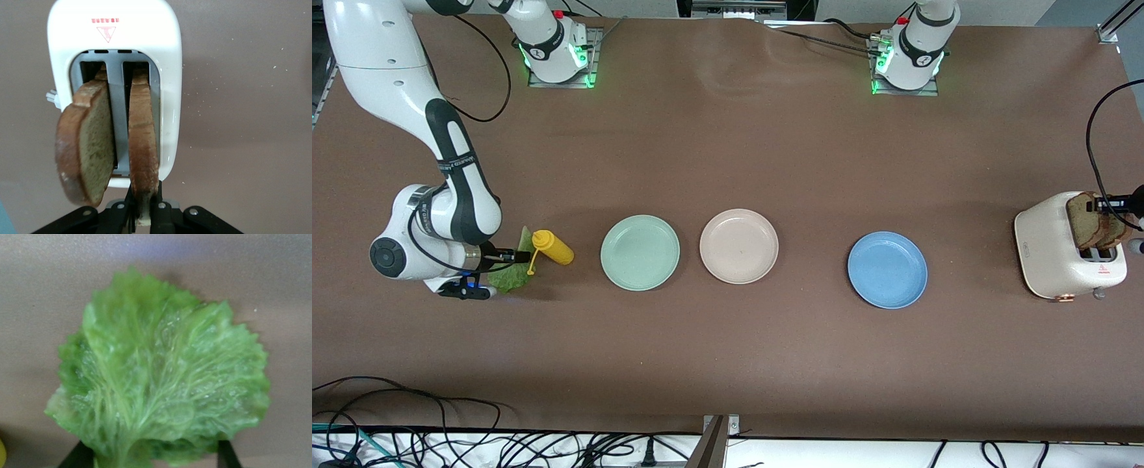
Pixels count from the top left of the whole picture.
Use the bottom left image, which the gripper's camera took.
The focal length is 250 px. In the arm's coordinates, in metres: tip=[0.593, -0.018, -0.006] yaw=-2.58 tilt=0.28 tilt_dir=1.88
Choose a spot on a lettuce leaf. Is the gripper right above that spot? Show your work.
Lettuce leaf: pixel (159, 396)
Spot straight below the gripper: (156, 448)
Offset right in the image ≈ 0.006 m
Offset up in the image ≈ 0.055 m
Image right, in the arm's axes = (cos(yaw), sin(yaw)) = (cos(-2.58), sin(-2.58)) = (-0.846, -0.533)
Image up, in the arm's axes = (-sin(yaw), cos(yaw)) = (0.533, -0.846)
Move = offset right * image right + offset up * image up = 0.006 * (-0.846, -0.533) + 0.055 * (0.533, -0.846) = (0.024, -0.050) m
New position = tip + move = (0.593, -0.018) + (0.024, -0.050) = (0.617, -0.068) m
Distance to move = sqrt(0.024^2 + (-0.050)^2) = 0.055 m
Lined up (within 0.02 m)? 0.055 >= 0.02, so no
